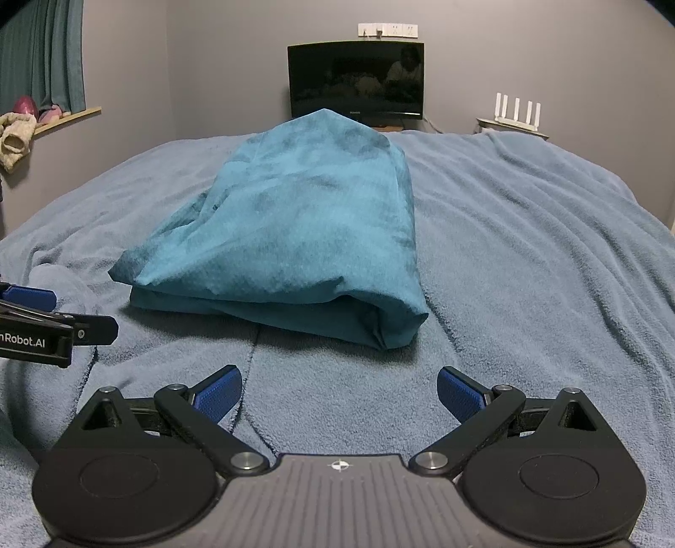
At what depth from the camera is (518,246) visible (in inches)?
14.49

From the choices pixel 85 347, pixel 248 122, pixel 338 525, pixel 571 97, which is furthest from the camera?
pixel 248 122

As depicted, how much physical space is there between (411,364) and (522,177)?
56.6cm

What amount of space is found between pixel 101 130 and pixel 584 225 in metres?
2.381

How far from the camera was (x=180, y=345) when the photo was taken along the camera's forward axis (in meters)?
0.264

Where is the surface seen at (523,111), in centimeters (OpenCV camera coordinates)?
(107.8, -109.4, 142.5)

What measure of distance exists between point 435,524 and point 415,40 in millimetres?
2045

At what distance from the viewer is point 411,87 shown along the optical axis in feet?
4.673

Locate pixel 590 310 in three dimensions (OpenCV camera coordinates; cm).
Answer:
(27.2, 1.9, 26.8)

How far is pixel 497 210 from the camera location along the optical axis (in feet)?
1.498

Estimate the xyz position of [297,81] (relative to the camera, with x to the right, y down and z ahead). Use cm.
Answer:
(-26.4, -122.1, 150.1)

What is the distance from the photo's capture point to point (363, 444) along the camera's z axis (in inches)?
7.47

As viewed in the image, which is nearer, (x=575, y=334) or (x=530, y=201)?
(x=575, y=334)

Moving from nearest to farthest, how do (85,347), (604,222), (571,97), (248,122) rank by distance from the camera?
(85,347) < (604,222) < (571,97) < (248,122)

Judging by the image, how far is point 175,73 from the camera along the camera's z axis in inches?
65.09

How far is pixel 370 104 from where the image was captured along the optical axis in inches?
60.38

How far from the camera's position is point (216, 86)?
1.706m

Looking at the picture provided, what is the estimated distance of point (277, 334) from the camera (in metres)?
0.276

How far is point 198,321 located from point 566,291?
392 millimetres

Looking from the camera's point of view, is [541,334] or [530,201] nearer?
[541,334]

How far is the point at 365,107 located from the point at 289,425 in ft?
5.806

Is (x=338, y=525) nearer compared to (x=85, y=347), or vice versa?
(x=338, y=525)

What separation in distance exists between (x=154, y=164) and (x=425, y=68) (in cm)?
154.8
